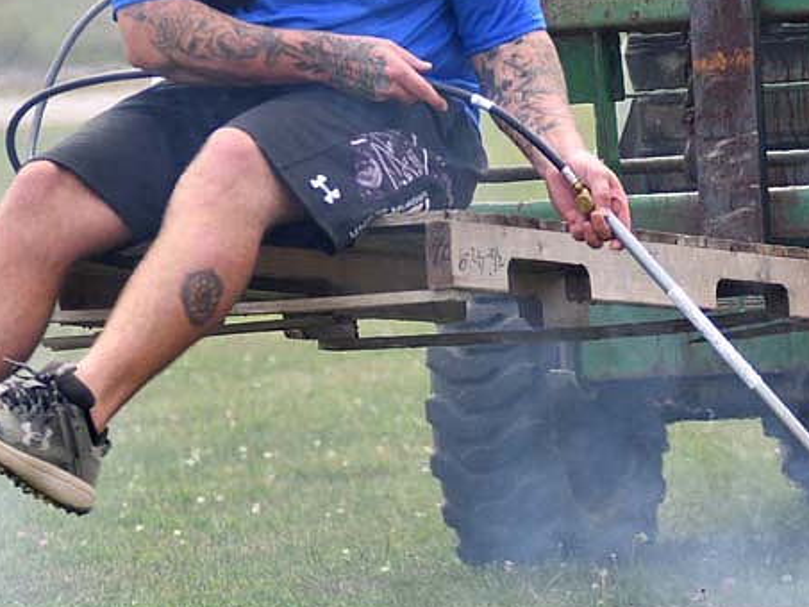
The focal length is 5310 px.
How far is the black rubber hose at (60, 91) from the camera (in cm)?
1103.1
